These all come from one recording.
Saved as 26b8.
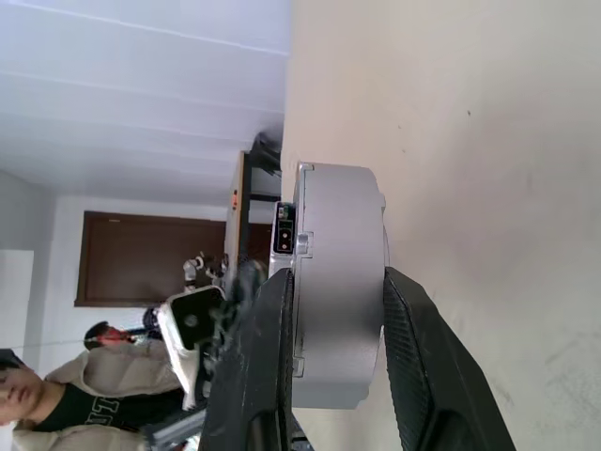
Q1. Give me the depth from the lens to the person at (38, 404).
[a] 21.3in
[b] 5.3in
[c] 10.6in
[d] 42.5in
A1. d

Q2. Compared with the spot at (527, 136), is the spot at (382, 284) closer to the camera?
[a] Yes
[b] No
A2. a

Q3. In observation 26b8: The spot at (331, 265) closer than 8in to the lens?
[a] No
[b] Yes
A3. b

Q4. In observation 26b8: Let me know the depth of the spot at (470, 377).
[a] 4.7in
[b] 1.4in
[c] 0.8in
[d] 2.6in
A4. d

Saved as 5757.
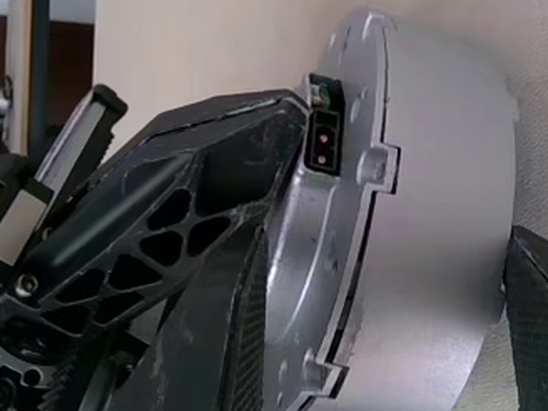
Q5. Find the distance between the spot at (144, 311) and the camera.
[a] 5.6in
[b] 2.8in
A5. a

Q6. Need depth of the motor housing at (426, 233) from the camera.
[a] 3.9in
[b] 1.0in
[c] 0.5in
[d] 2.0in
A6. a

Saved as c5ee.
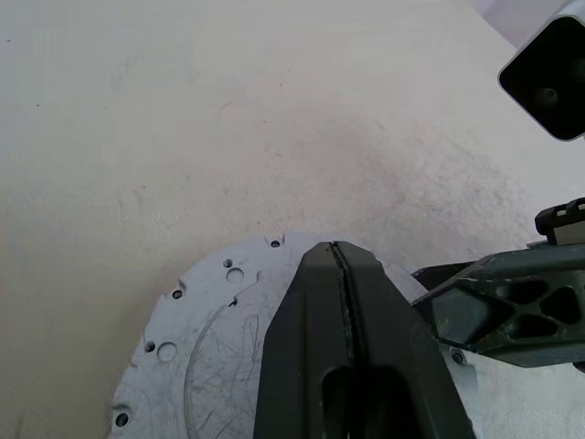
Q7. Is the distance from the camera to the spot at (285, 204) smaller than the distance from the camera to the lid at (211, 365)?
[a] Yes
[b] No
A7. b

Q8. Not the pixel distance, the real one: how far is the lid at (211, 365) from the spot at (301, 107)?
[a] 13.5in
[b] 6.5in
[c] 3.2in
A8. b

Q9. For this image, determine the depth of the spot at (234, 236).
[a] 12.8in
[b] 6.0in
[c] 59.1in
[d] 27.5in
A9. b

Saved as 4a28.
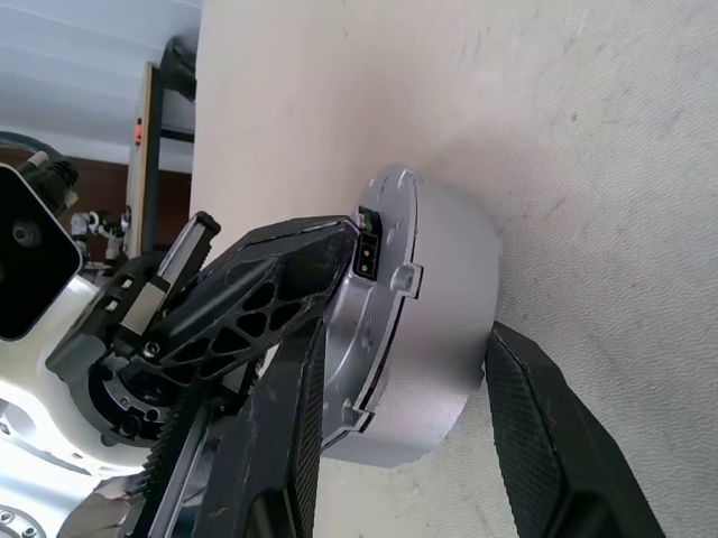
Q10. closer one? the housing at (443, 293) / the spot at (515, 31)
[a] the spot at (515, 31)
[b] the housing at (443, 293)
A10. b

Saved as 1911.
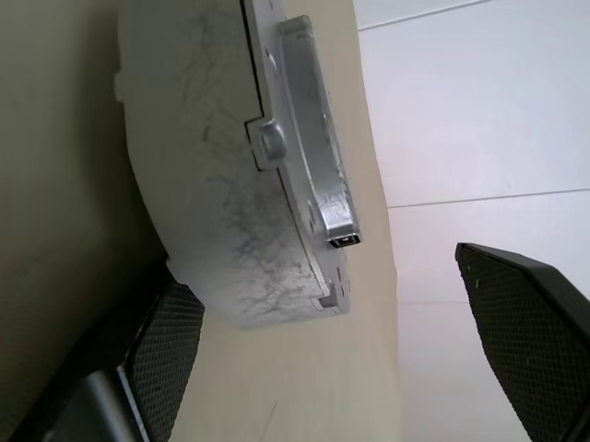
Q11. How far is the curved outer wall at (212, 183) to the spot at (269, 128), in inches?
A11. 0.6in

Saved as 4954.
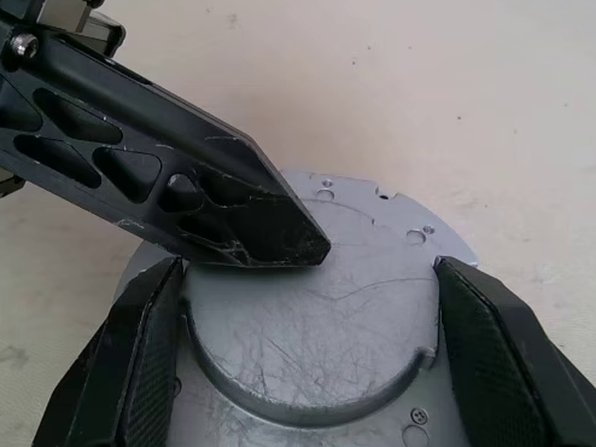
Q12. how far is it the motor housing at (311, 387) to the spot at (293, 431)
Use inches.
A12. 0.3in

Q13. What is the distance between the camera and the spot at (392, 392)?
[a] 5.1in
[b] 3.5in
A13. b

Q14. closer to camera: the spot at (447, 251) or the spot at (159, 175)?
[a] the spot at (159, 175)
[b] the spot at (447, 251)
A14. a

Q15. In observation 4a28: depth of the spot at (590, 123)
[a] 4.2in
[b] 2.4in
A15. a

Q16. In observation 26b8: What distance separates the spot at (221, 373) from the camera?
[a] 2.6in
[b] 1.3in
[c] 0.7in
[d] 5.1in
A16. a

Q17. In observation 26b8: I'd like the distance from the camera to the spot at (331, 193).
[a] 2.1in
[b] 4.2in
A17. b

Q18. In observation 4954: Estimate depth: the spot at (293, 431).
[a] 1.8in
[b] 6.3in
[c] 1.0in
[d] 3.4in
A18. d

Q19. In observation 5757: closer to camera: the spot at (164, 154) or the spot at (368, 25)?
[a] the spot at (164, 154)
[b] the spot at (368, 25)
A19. b

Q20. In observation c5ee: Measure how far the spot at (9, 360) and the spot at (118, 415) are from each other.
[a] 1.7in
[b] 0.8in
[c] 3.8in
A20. a

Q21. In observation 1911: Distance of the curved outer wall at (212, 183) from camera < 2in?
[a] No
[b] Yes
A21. a

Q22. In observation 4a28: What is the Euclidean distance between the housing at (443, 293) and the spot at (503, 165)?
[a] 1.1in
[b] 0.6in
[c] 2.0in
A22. c

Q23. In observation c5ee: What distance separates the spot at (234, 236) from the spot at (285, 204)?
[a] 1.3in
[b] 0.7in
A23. a

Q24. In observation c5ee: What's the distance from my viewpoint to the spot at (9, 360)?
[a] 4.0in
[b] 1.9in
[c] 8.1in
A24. a

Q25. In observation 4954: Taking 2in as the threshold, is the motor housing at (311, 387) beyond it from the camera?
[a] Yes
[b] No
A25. a

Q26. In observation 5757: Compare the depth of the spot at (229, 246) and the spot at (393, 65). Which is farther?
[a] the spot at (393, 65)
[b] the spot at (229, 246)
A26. a

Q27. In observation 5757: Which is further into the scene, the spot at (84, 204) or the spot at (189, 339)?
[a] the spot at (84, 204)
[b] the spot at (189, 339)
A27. a

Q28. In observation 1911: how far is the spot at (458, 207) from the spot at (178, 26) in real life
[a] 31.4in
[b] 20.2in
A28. a

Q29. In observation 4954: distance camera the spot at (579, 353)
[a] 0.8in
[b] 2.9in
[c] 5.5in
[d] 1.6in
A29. c

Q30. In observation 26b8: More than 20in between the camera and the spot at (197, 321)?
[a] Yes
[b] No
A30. b

